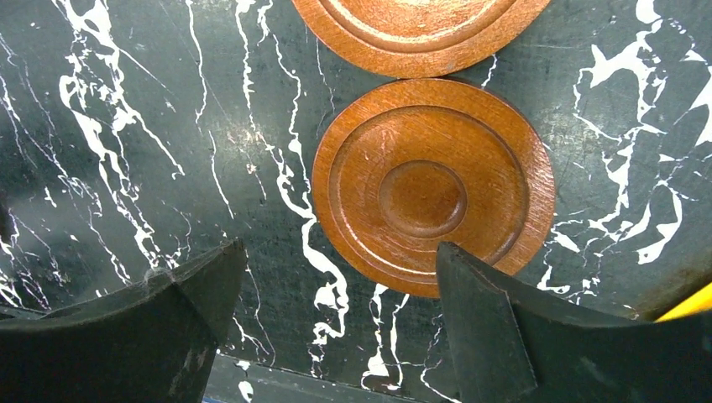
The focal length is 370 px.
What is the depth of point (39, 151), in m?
0.248
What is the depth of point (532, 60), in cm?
13.8
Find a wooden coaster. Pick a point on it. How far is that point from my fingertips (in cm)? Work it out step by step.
Where the fingertips would meet: pixel (337, 248), depth ≈ 14.9 cm
Wooden coaster: pixel (431, 175), depth ≈ 16.5 cm
Forward = object depth − fingertip depth = 16.5 − 14.9 = 1.6 cm
Right of the fingertips ≈ 4.2 cm
Down from the fingertips ≈ -3.1 cm
Distance = √(forward² + right² + down²) = √(1.6² + 4.2² + (-3.1)²) = 5.5 cm
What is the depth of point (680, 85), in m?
0.128
